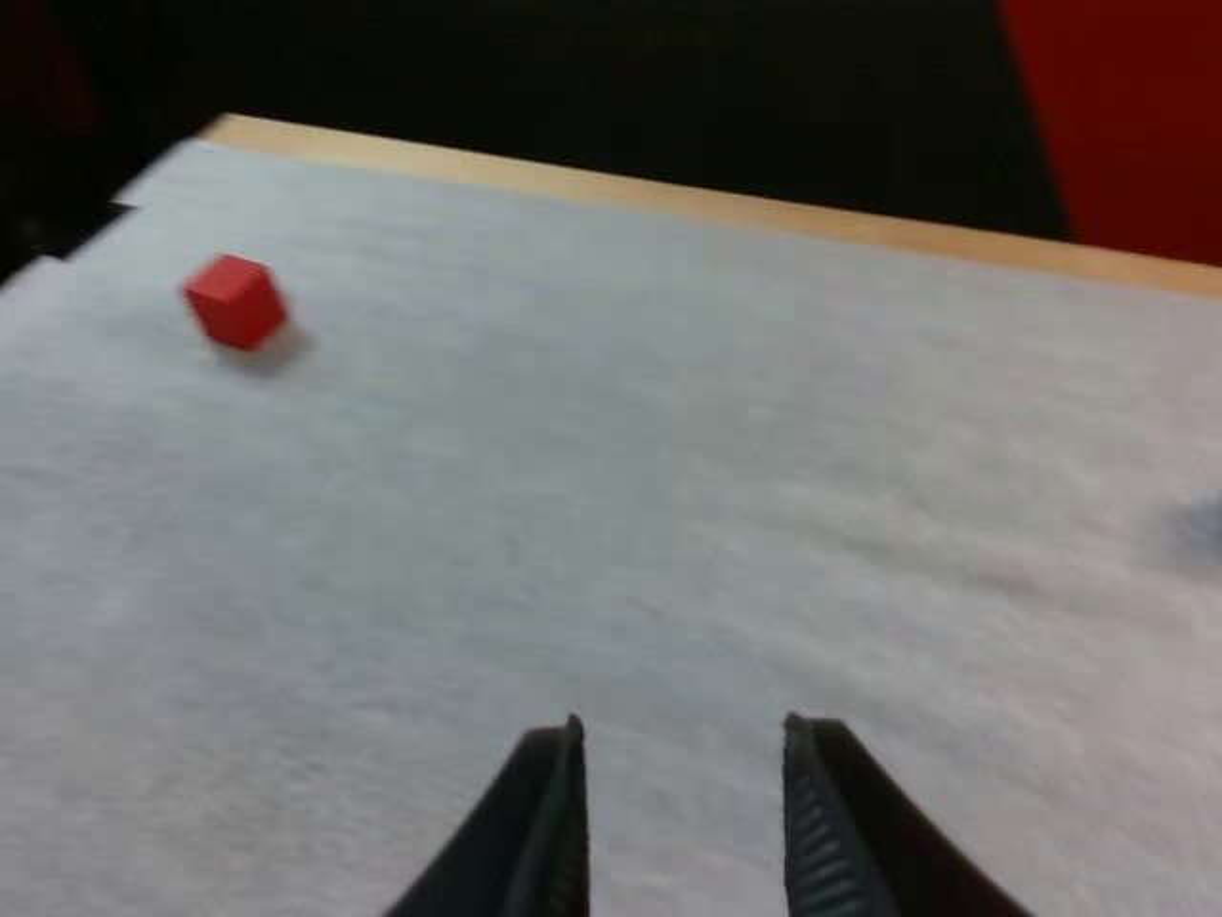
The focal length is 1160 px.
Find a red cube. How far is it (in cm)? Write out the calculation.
Location: (239, 298)
Edges: (210, 266), (265, 337)
Size in the image = sqrt((265 - 210)^2 + (337 - 266)^2) = 90 px
Physical size: about 5.2 cm
Depth = focal length * physical size / size in the image = 1160 * 5.2 / 90 = 67.0 cm
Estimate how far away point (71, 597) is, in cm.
59.3
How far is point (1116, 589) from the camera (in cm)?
50.3
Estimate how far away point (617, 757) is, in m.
0.482
